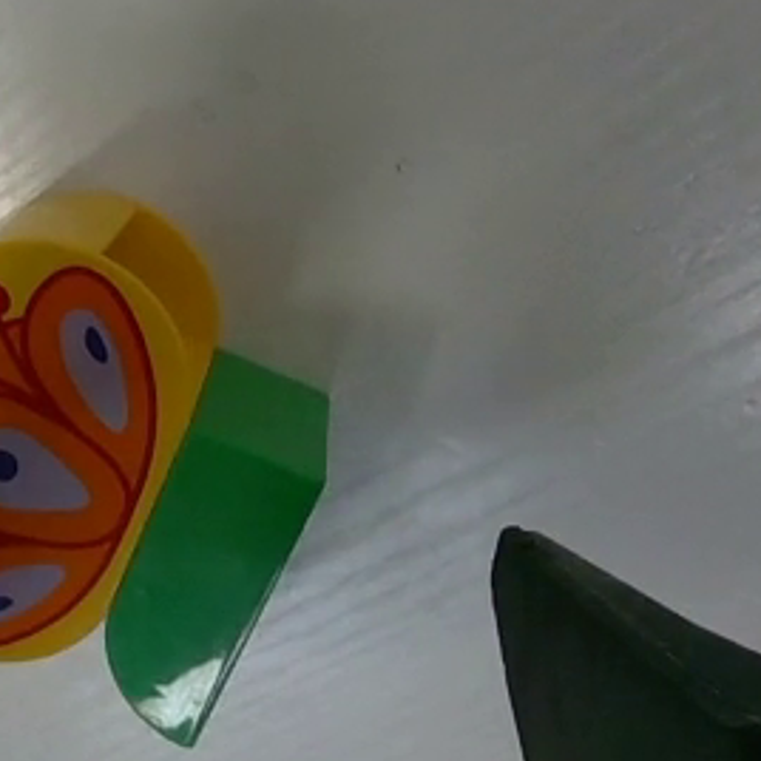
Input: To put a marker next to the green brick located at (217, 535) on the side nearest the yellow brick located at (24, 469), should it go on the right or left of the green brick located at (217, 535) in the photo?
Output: left
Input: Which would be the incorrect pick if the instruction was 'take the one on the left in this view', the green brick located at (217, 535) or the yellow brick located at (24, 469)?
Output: the green brick
